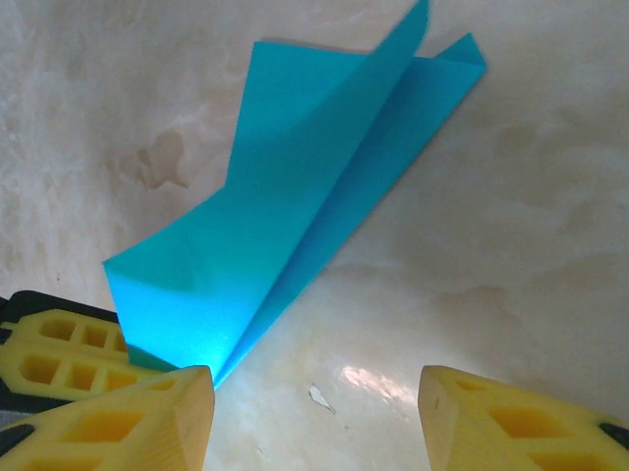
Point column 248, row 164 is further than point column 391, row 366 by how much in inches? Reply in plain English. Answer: The distance from the camera to point column 248, row 164 exceeds that to point column 391, row 366 by 1.1 inches.
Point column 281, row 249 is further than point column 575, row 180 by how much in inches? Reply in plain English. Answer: The distance from the camera to point column 281, row 249 exceeds that to point column 575, row 180 by 1.4 inches.
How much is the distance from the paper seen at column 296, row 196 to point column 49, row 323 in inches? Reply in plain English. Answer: The vector from the paper seen at column 296, row 196 to point column 49, row 323 has a length of 3.8 inches.
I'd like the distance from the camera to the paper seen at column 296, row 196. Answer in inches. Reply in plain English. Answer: Measured from the camera, the paper seen at column 296, row 196 is 4.7 inches away.
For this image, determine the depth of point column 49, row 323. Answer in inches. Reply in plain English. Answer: Looking through the camera, point column 49, row 323 is about 5.2 inches away.
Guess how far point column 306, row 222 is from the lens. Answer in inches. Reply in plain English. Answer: The distance from the camera to point column 306, row 222 is 4.7 inches.
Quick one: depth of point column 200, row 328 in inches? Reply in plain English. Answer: The distance from the camera to point column 200, row 328 comes out to 5.0 inches.
